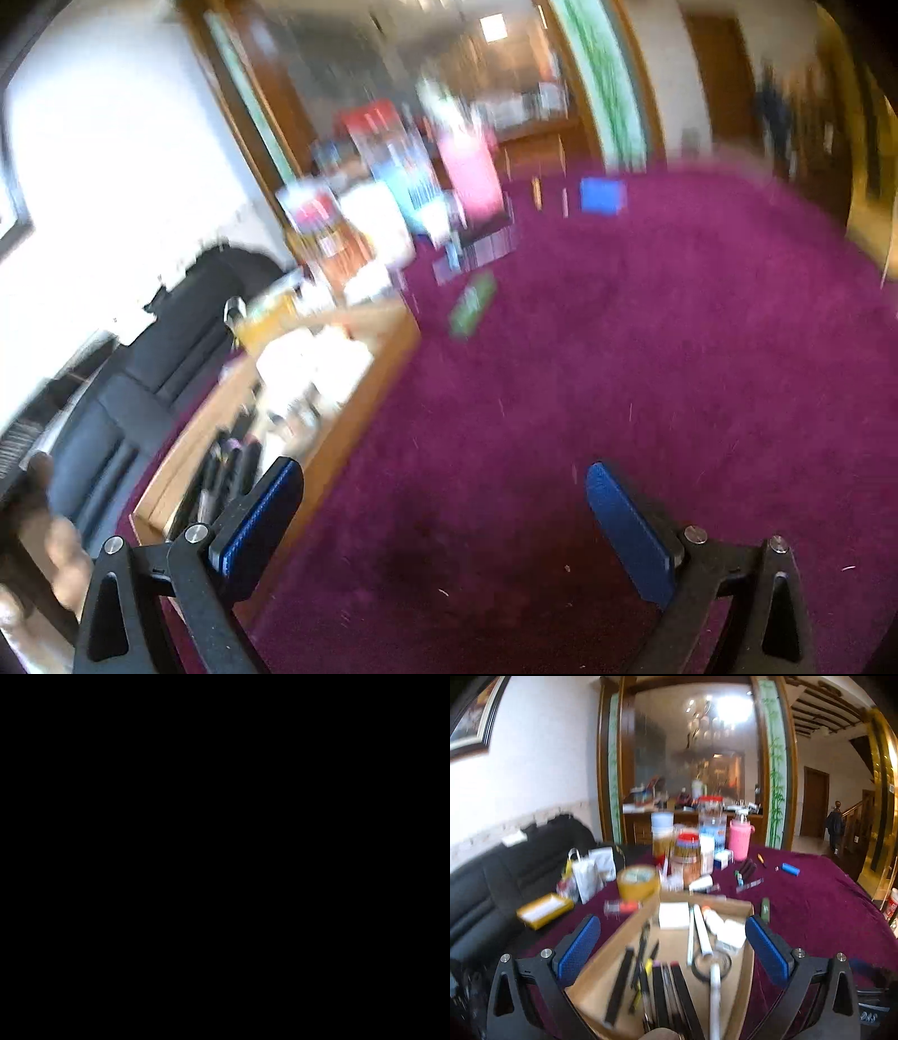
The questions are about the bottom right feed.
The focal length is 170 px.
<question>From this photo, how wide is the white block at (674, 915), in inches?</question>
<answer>2.3 inches.</answer>
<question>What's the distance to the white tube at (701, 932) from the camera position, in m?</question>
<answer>0.260 meters.</answer>
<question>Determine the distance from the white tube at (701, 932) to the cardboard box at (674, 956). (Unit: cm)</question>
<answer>5.9 centimeters.</answer>
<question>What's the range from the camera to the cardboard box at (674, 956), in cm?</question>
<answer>24.8 centimeters.</answer>
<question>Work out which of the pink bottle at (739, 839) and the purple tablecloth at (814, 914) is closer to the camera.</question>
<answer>The purple tablecloth.</answer>
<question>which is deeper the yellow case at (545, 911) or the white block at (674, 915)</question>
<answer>The yellow case.</answer>
